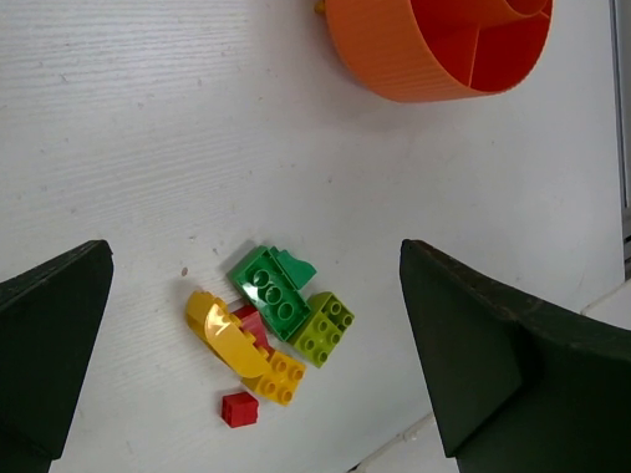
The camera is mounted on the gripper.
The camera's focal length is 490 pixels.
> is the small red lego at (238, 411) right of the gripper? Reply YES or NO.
NO.
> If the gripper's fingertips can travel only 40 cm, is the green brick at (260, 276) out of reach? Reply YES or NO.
NO.
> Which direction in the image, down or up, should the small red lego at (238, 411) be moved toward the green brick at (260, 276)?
up
